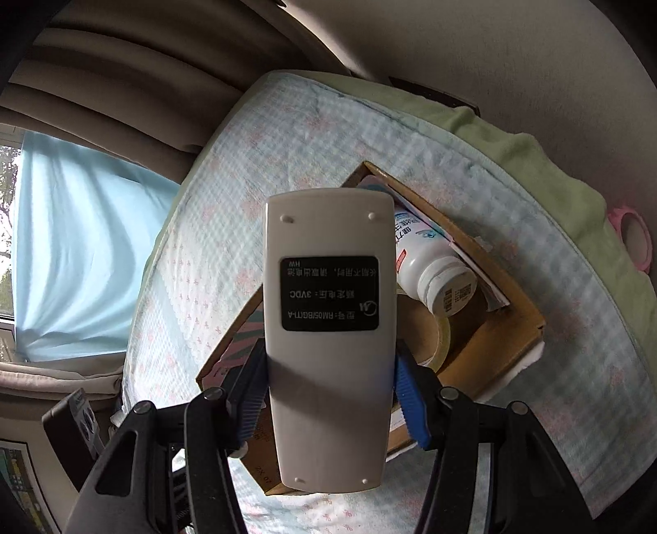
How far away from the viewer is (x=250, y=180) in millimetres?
388

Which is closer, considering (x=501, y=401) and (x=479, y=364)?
(x=479, y=364)

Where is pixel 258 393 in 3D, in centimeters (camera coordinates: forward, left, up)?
(9.0, 2.8, -4.4)

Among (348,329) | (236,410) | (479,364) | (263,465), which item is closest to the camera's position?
(236,410)

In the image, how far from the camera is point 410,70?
1.268 feet

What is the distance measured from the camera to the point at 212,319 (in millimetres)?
413

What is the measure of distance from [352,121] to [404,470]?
439mm

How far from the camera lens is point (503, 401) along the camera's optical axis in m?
0.175

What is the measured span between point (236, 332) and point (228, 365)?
67 millimetres

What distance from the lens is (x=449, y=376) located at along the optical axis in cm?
16.7

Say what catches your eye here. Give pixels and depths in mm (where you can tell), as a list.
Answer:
- long white remote control [328, 329]: 100 mm
- pale blue curtained window [69, 251]

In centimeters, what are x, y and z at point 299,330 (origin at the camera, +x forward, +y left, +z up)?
(10.1, 1.2, -2.0)

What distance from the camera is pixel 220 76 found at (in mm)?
444

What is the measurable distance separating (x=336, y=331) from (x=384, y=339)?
2.0 cm

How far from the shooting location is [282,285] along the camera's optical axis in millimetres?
102

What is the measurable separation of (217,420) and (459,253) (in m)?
0.154

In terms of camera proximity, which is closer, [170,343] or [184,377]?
[184,377]

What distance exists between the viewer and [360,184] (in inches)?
7.06
